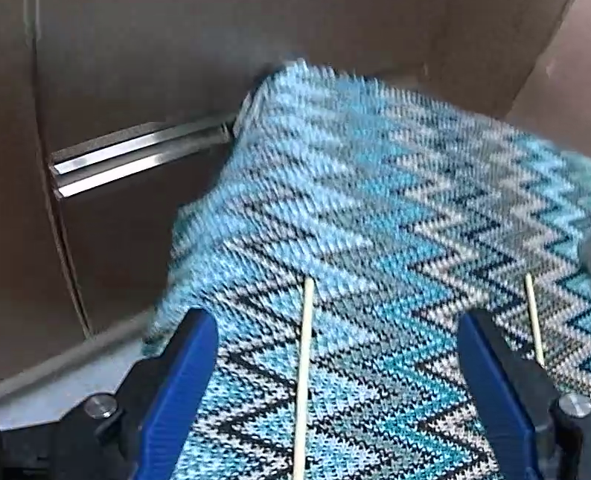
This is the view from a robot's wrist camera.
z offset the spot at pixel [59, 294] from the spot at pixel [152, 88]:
11.0 cm.
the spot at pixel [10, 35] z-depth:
24.7 cm.
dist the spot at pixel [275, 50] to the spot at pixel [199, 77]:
9.0 cm.
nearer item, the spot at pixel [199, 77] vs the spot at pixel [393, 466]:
The spot at pixel [393, 466].
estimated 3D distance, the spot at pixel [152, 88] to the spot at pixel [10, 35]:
15.0 cm.
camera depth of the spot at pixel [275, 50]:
44.3 cm.
